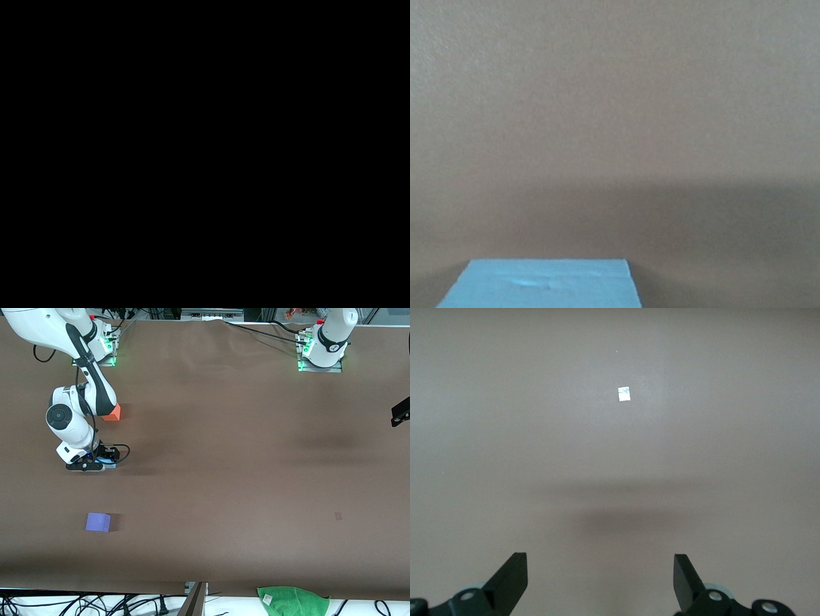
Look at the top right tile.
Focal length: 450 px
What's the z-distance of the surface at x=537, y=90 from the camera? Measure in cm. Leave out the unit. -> 16.4
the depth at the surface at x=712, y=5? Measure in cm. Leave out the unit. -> 16.8
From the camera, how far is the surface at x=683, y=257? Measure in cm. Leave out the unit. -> 17.3
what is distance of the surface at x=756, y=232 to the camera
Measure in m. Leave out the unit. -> 0.175
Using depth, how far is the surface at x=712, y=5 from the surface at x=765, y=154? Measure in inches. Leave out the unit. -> 2.3
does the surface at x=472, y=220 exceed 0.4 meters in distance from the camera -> no
